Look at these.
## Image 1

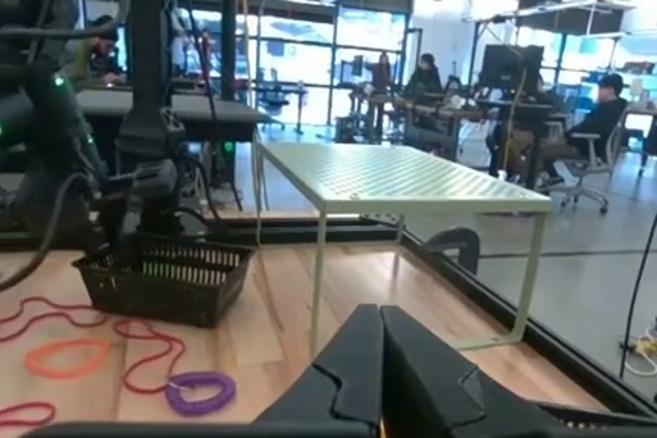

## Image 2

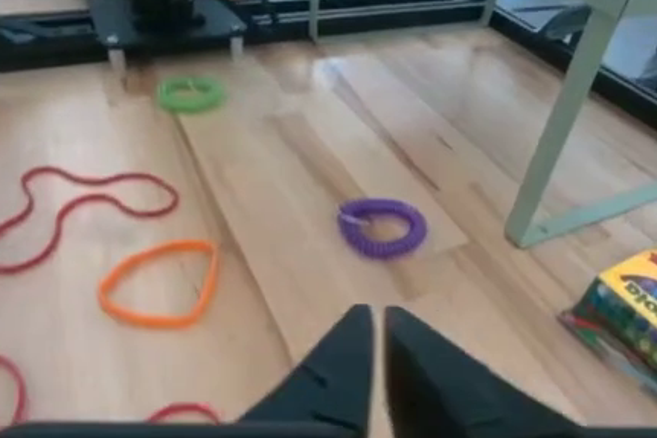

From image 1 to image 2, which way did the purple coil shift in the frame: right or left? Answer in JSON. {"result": "right"}
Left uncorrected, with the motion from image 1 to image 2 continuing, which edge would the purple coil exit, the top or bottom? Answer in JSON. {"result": "top"}
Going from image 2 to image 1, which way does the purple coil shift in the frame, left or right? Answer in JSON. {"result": "left"}
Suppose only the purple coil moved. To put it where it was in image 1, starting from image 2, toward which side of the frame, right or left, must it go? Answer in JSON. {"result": "left"}
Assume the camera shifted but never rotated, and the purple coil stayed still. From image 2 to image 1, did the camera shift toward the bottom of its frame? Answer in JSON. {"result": "no"}
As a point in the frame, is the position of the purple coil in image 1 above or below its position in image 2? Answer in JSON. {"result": "below"}
